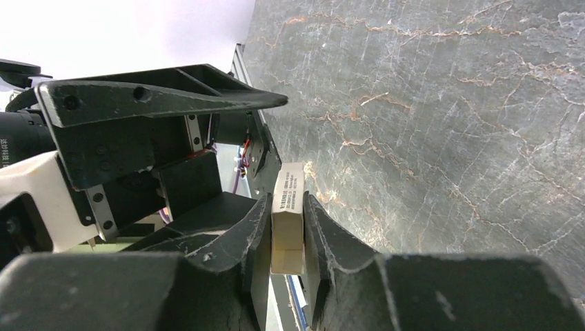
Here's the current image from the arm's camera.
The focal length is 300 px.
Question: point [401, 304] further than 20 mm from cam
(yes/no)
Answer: yes

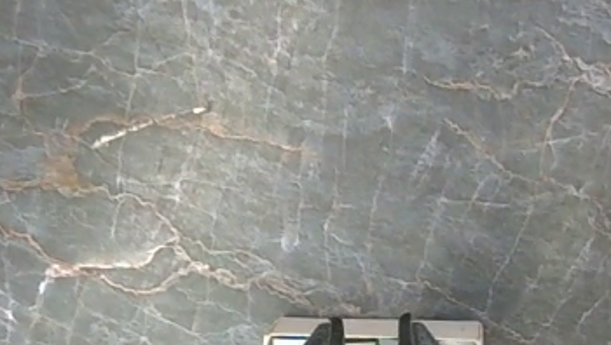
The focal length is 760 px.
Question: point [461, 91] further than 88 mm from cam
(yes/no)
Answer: yes

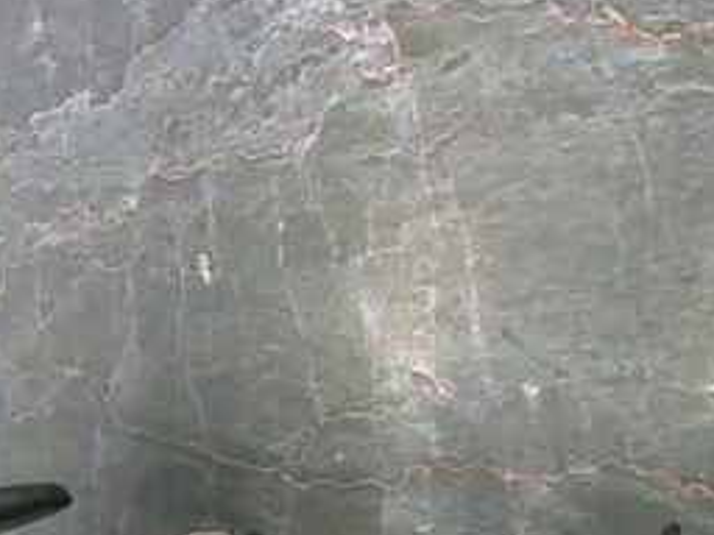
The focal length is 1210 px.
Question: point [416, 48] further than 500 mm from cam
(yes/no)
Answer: no

